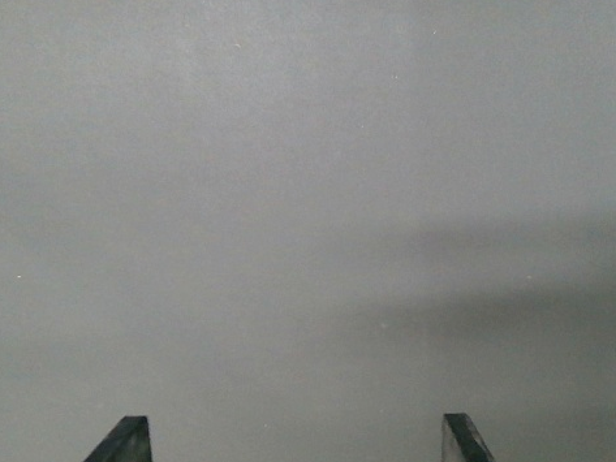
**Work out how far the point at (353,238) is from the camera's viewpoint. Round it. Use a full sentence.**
In camera coordinates, the point at (353,238) has a depth of 51 centimeters.

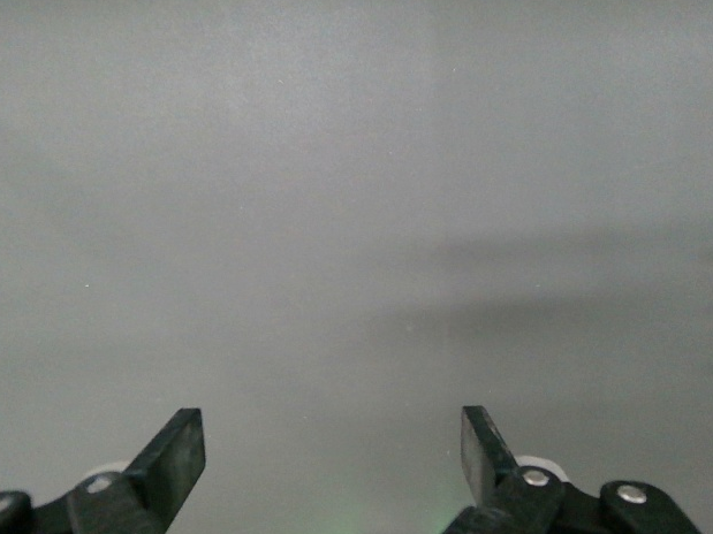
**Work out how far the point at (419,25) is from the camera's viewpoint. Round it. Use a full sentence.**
In camera coordinates, the point at (419,25) has a depth of 45 centimeters.

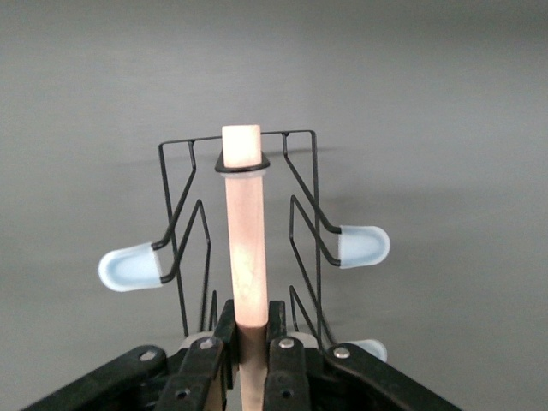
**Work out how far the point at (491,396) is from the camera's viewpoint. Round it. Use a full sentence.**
In camera coordinates, the point at (491,396) has a depth of 48 centimeters.

